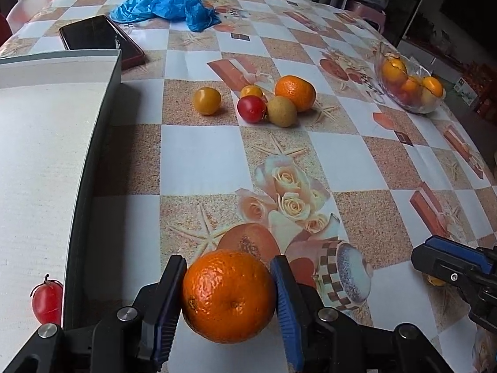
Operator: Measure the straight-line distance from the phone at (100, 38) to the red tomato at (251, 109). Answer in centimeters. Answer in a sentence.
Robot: The actual distance between the phone at (100, 38) and the red tomato at (251, 109) is close to 21 cm.
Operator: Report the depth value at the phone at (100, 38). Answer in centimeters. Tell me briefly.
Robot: The phone at (100, 38) sits 26 cm from the camera.
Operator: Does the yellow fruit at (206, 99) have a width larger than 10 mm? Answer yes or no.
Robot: yes
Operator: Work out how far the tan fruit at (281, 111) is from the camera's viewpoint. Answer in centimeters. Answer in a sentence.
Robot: From where the picture was taken, the tan fruit at (281, 111) is about 21 cm away.
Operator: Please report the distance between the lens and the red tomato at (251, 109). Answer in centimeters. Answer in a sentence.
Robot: The range from the camera to the red tomato at (251, 109) is 21 cm.
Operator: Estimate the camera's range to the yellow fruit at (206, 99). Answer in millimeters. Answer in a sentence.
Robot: The distance between the lens and the yellow fruit at (206, 99) is 208 mm.
